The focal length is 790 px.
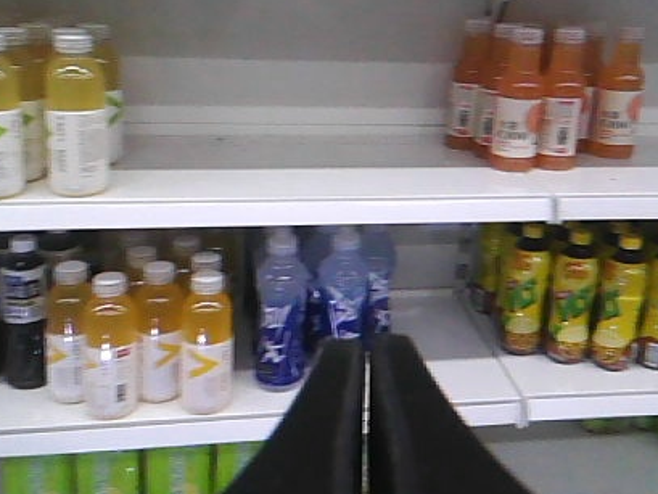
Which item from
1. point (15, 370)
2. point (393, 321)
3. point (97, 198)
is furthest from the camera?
point (393, 321)

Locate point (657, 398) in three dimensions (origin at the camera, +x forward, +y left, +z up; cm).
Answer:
(113.6, -46.7, -21.5)

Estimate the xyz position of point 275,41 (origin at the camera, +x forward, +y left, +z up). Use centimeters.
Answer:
(120.5, 8.2, 31.6)

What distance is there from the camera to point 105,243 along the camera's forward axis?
1126 mm

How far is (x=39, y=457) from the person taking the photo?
46.22 inches

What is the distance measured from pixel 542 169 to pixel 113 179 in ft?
1.923

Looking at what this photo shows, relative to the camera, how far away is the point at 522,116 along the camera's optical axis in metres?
1.074

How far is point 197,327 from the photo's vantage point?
1023 mm

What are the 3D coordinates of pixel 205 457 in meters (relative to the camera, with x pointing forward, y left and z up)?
(1.212, 0.183, -0.311)

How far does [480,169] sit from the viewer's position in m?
1.108

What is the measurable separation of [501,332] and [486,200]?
1.060 feet

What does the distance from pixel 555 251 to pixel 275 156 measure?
441 millimetres

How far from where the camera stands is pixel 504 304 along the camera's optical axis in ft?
4.023

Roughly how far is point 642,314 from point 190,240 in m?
0.674

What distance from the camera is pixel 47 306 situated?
1.072 metres

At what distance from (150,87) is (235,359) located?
16.94 inches

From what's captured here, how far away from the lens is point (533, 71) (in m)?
1.071

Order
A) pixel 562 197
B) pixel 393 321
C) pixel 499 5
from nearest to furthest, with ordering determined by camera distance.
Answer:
pixel 562 197, pixel 499 5, pixel 393 321

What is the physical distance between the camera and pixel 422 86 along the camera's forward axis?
4.150 feet

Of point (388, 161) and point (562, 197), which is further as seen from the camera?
point (388, 161)

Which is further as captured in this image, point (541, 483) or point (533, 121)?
point (541, 483)

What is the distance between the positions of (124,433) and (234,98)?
0.516 meters

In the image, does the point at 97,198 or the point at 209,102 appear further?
the point at 209,102
